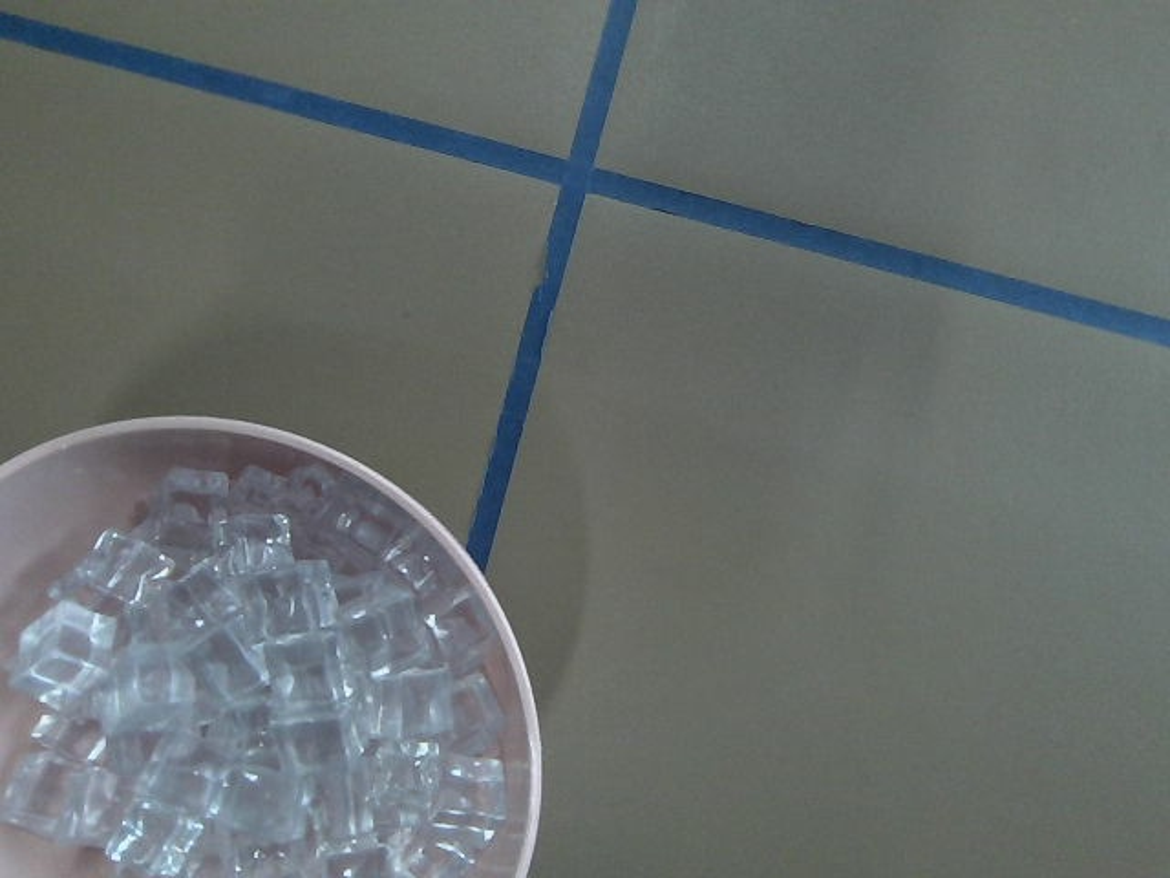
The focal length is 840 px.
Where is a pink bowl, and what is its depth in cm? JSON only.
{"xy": [79, 485], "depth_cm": 26.5}
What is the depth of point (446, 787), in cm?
27.8
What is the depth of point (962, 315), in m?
0.330
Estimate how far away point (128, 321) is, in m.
0.332
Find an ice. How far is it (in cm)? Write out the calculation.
Location: (63, 659)
Edges: (43, 702), (82, 607)
Apparent size = sqrt((82 - 43)^2 + (702 - 607)^2) = 103 px
Real size ≈ 3.2 cm
Depth = focal length * real size / apparent size = 840 * 3.2 / 103 = 26.1 cm
